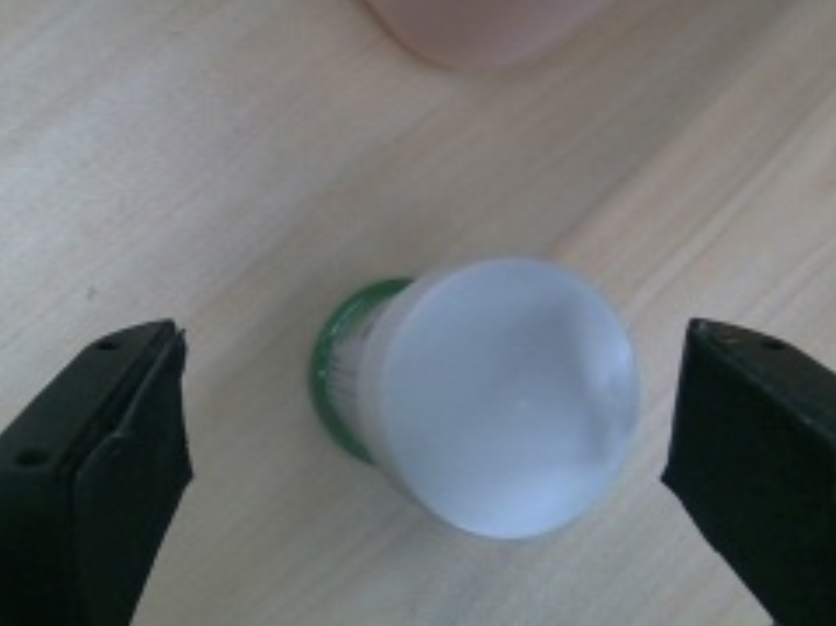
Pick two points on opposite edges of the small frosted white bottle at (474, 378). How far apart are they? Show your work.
True span: about 3.9 cm
Edges: (452, 271), (508, 541)
Span in pixels = sqrt((508 - 452)^2 + (541 - 271)^2) = 276 px
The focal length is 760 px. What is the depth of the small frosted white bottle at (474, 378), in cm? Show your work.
Depth = focal length * true span / span in pixels = 760 * 3.9 / 276 = 10.7 cm
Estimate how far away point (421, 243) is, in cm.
16.0
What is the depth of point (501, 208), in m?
0.165
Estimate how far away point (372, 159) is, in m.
0.158
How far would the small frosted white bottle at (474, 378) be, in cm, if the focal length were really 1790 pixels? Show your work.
Depth = focal length * true span / span in pixels = 1790 * 3.9 / 276 = 25.3 cm
